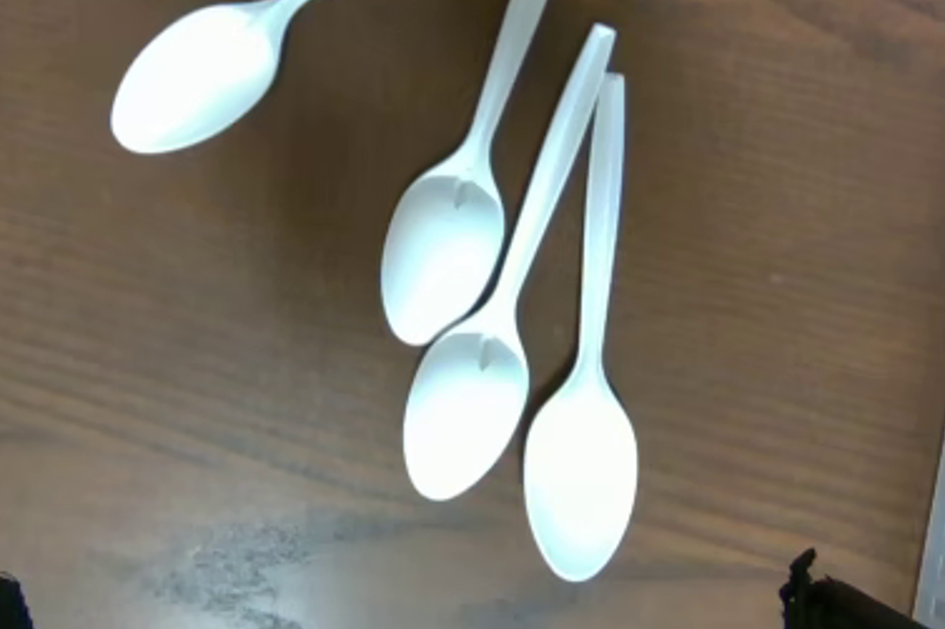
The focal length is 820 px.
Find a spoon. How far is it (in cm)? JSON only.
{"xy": [469, 392], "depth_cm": 27.0}
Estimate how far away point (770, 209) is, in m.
0.282
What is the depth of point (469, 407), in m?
0.270
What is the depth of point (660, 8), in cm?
28.1
